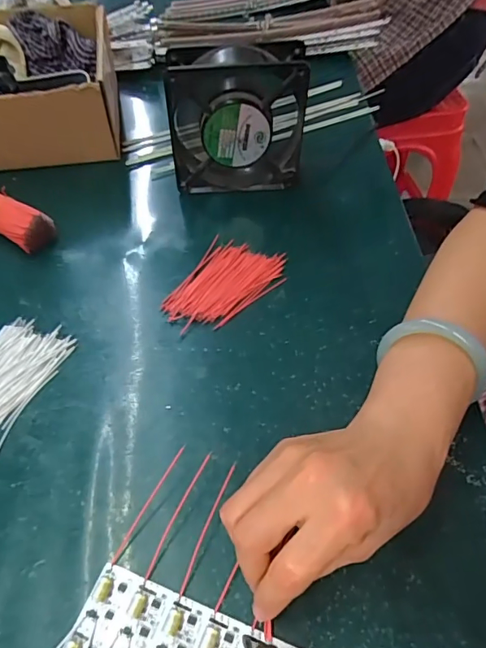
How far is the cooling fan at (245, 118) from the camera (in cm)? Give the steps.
Edges: (235, 48), (235, 192)
Physical size: about 13.3 cm
Apparent size = 192 - 48 = 144 px
Focal length: about 480 px
Distance = focal length * physical size / apparent size = 480 * 13.3 / 144 = 44.3 cm
